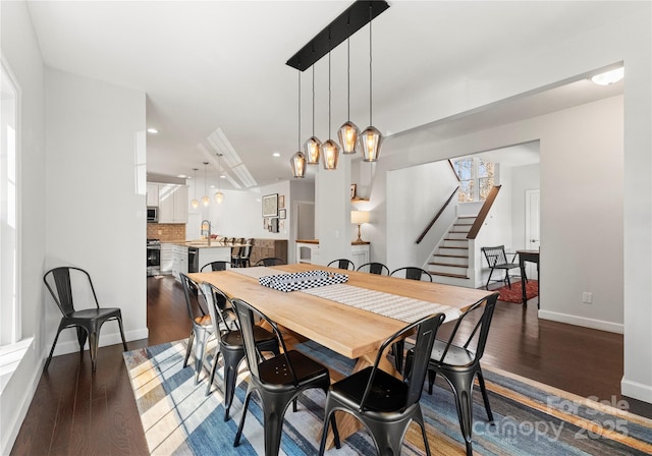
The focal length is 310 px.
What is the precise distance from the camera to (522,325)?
373 centimetres

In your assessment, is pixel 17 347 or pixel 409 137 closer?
pixel 17 347

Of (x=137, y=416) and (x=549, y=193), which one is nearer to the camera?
(x=137, y=416)

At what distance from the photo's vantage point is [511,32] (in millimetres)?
2279

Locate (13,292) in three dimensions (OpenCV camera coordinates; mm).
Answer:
(-1898, 393, 1896)

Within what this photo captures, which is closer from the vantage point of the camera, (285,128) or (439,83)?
(439,83)

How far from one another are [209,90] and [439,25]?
7.37 feet

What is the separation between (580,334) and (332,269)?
111 inches

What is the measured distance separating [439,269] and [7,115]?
21.1ft

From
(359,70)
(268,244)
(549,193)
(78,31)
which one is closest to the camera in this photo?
(78,31)

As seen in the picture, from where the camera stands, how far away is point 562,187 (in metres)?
3.89

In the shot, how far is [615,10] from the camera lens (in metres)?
2.06

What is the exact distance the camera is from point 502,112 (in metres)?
3.84

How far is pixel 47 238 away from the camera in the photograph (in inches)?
110

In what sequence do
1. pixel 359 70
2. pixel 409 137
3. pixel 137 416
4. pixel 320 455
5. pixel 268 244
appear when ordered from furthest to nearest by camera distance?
pixel 268 244, pixel 409 137, pixel 359 70, pixel 137 416, pixel 320 455

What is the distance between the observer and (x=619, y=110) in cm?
345

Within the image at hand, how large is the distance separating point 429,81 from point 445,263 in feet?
14.1

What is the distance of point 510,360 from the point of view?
272cm

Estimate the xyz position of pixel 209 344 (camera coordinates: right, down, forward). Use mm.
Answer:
(-1115, 1115, 2980)

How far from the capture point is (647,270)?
2.05m

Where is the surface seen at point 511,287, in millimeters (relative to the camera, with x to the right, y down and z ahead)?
(3504, 1123, 5875)

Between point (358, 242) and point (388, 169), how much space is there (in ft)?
4.85

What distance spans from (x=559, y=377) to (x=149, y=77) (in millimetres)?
4361
